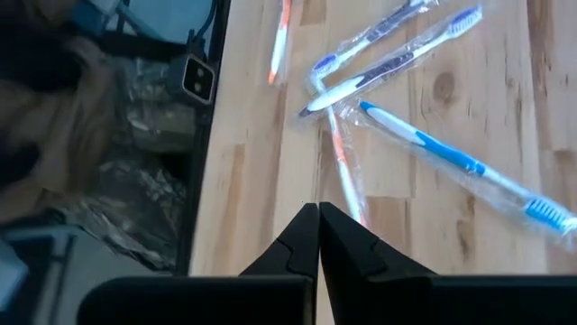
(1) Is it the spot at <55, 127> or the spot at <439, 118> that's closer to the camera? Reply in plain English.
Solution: That's the spot at <439, 118>.
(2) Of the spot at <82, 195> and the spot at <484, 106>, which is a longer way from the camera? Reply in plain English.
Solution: The spot at <82, 195>, I'd say.
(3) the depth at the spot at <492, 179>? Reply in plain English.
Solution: The depth is 231 millimetres.
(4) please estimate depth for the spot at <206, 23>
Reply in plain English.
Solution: The depth is 364 millimetres.
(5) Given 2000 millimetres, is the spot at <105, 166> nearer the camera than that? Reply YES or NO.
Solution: YES
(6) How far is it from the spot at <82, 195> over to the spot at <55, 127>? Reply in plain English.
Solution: approx 166 millimetres
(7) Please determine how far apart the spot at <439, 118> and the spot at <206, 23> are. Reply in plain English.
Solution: They're about 294 millimetres apart.
